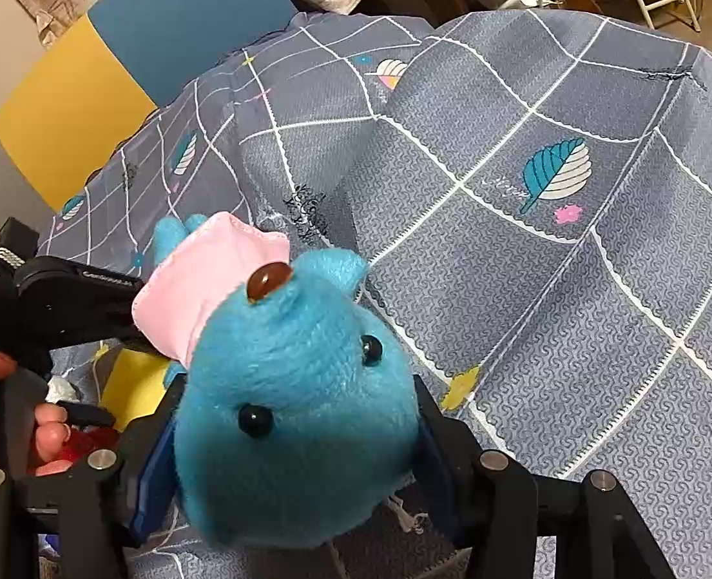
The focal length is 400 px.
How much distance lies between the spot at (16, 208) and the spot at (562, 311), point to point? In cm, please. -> 111.0
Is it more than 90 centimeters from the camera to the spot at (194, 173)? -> No
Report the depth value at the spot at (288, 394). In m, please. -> 0.078
